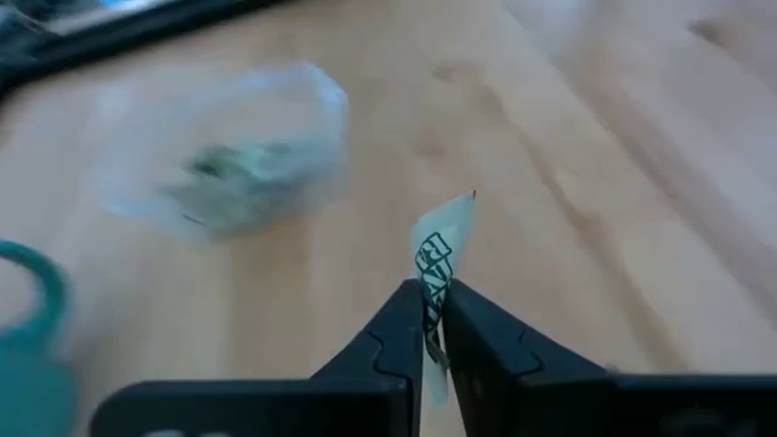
### Would the teal mug at (37, 380) appear on the left or right if this photo were shown mirrored?
Right.

### Would pulling the pale green Stevia packet at (441, 230) toward the teal mug at (37, 380) mean dragging it to the left in the image?
Yes.

